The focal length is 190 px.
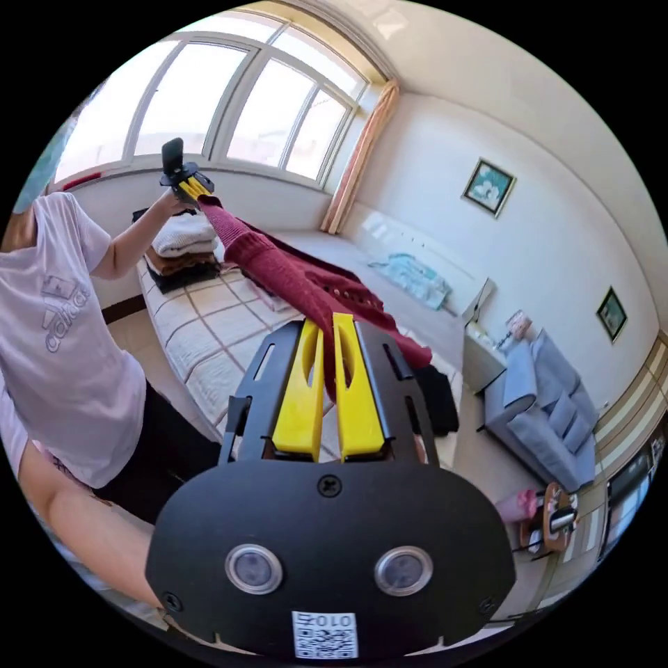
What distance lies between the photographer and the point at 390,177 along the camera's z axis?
184.2cm

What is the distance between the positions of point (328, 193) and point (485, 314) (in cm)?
229.8

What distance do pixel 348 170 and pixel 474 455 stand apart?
10.250ft

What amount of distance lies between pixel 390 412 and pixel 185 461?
0.544 metres

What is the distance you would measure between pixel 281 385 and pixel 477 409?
233.7 cm

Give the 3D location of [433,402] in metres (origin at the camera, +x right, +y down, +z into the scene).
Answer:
(0.357, 0.219, 0.616)

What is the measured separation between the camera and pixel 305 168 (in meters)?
1.732

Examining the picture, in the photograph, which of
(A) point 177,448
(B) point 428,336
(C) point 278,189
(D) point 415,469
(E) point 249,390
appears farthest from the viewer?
(C) point 278,189

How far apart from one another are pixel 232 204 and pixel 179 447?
1683mm

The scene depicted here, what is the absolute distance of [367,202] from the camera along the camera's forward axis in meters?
2.125

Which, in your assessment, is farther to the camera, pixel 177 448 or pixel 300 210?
pixel 300 210

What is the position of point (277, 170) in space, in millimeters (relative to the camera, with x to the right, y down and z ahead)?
(-535, -1624, 1389)

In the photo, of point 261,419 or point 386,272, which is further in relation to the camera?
point 386,272

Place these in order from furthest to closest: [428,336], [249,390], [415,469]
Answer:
[428,336], [249,390], [415,469]

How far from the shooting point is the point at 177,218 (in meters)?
0.593

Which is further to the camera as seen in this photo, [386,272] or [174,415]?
[386,272]

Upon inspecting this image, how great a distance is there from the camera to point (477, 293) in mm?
1747

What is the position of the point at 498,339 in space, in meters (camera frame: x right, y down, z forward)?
(1.912, -0.015, 1.771)

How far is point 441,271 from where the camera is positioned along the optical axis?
190.3 cm

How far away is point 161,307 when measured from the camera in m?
0.586

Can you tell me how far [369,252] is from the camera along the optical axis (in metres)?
2.265

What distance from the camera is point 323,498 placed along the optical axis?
4.2 cm

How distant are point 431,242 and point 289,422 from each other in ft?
7.960
